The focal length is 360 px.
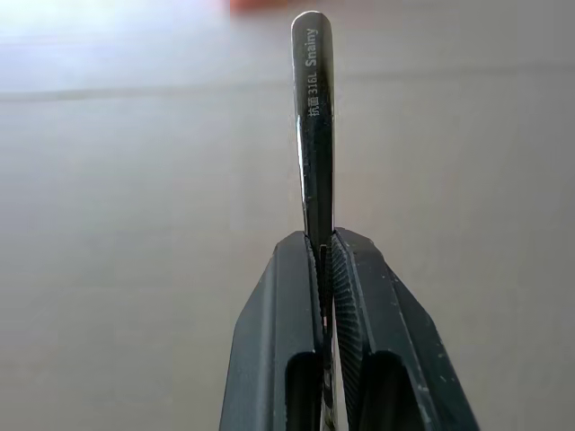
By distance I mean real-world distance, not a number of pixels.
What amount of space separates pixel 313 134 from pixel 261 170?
0.273 ft

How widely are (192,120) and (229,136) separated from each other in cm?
2.5

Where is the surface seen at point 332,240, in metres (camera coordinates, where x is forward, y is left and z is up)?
(0.089, -0.012, -0.006)

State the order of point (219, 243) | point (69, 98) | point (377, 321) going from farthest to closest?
point (69, 98) > point (219, 243) > point (377, 321)

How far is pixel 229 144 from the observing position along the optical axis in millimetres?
182

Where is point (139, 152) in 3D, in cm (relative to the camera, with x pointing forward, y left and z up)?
(18.4, 7.7, 3.4)

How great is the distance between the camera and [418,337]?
61 mm

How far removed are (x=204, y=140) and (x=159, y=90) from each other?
5.1 cm

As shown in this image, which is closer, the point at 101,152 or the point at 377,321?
the point at 377,321

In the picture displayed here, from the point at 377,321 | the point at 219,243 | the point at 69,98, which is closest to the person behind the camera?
the point at 377,321

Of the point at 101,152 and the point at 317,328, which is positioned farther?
the point at 101,152

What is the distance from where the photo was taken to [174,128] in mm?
190

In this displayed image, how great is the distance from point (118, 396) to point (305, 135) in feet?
0.369

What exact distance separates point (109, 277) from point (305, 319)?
0.119m

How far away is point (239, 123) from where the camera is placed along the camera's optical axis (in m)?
0.188

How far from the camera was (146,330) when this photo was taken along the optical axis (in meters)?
0.138

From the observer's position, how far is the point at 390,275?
7.2cm

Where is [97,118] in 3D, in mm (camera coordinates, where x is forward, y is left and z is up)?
(199, 107, 57)

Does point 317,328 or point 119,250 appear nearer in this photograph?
point 317,328

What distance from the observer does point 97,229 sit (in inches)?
6.44

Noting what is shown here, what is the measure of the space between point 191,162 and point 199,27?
0.361ft

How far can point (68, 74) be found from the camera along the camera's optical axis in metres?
0.217

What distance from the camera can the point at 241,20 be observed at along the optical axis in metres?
0.230
